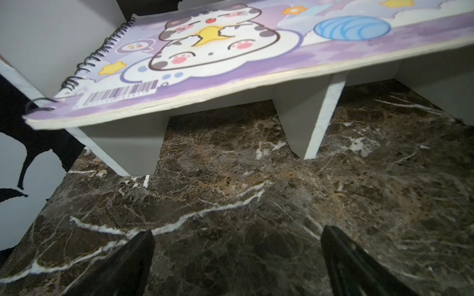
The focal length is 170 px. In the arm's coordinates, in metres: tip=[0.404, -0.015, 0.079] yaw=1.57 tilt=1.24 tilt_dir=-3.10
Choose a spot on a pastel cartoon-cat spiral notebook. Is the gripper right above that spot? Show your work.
Pastel cartoon-cat spiral notebook: at (183, 58)
Going straight down, the gripper lands at: (243, 263)
Gap right in the picture ≈ -0.026 m
Gap up in the picture ≈ 0.091 m
Picture right, in the arm's axes = (cos(yaw), sin(yaw)) = (cos(1.57), sin(1.57)) = (0.001, 1.000)
Picture up, in the arm's axes = (-sin(yaw), cos(yaw)) = (-1.000, 0.001)
Move = gap right × picture right + gap up × picture up = -0.026 × (0.001, 1.000) + 0.091 × (-1.000, 0.001) = (-0.091, -0.026) m
Goal = tip + move = (0.404, -0.015) + (-0.091, -0.026) = (0.313, -0.041) m
Length of the move = √((-0.091)² + (-0.026)²) = 0.095 m
Lined up (within 0.02 m)? 0.095 ≥ 0.02, so no
